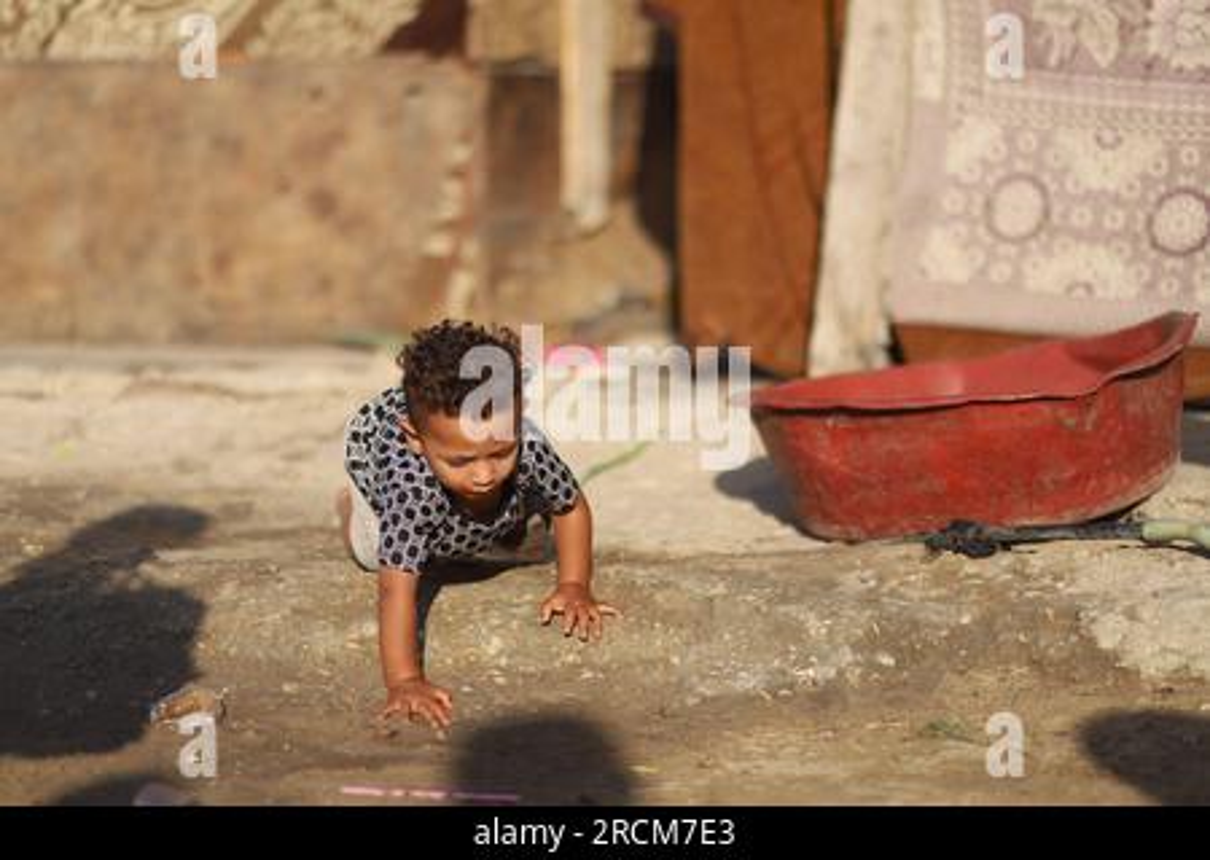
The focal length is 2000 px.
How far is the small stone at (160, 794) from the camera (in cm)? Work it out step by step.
Edges: (133, 797), (189, 797)
Physical size ≈ 9.9 cm
Size in pixels = 189 - 133 = 56 px
Distance from the camera = focal length · physical size / size in pixels = 2000 · 9.9 / 56 = 353.6 cm
